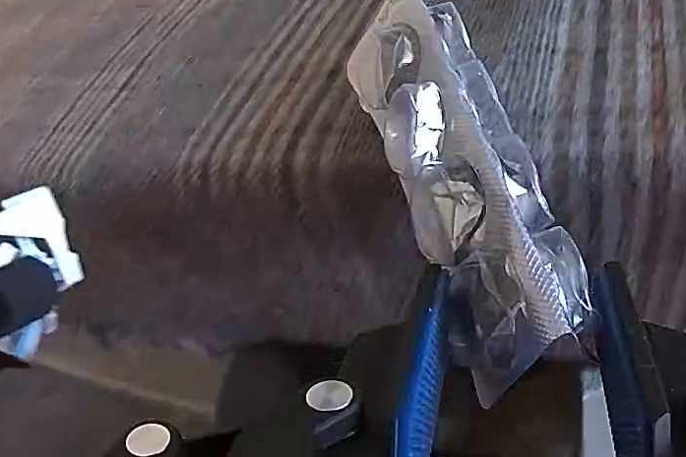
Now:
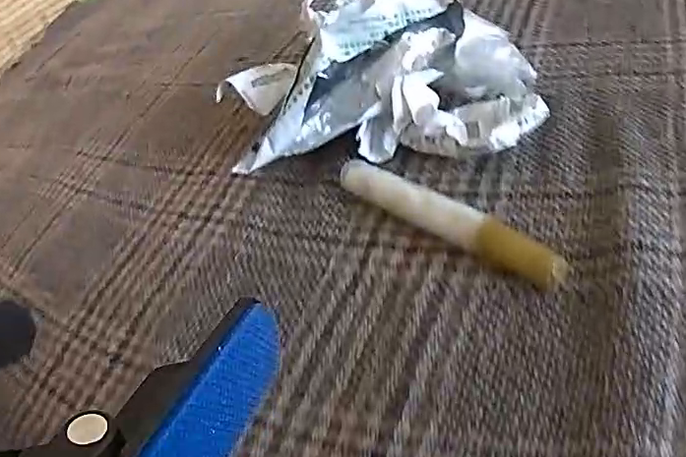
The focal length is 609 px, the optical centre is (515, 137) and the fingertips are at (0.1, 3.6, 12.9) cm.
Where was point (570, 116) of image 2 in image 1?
out of view
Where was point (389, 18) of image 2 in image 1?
out of view
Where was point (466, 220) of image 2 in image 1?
out of view
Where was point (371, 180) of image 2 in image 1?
out of view
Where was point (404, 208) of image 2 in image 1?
out of view
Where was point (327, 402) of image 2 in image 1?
[296, 55]
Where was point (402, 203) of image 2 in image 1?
out of view
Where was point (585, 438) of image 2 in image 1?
[497, 31]
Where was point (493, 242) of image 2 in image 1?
out of view
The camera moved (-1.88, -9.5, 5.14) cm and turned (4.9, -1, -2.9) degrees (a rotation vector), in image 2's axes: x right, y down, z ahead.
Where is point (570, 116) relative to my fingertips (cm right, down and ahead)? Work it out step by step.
Same point in image 1: out of view, so can't triangulate
Depth by eye ≈ 25.2 cm
Right of the camera = (x - centre x) × depth / focal length = (570 - 515) × 25.2 / 609 = 2.3 cm
Down from the camera = (y - centre y) × depth / focal length = (116 - 137) × 25.2 / 609 = -0.9 cm
Offset = (right, down, depth) - fingertips = (2.3, -0.9, 25.2) - (0.1, 3.6, 12.9) = (2.2, -4.5, 12.3) cm
Would the fingertips close on that exact spot? no
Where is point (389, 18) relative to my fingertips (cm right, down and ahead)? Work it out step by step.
Same point in image 1: out of view, so can't triangulate
Depth by eye ≈ 23.7 cm
Right of the camera ≈ -5.1 cm
Down from the camera ≈ -4.8 cm
Offset = (right, down, depth) - fingertips = (-5.1, -4.8, 23.7) - (0.1, 3.6, 12.9) = (-5.2, -8.4, 10.8) cm
Would the fingertips close on that exact spot? no
